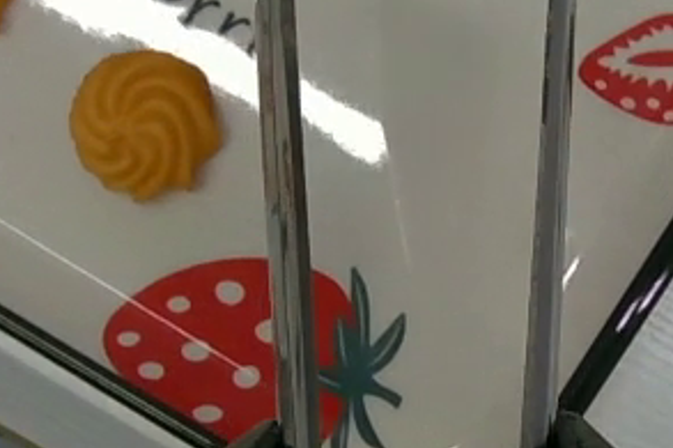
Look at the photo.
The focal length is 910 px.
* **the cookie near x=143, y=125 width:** 0.04 m
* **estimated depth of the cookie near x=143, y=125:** 0.25 m
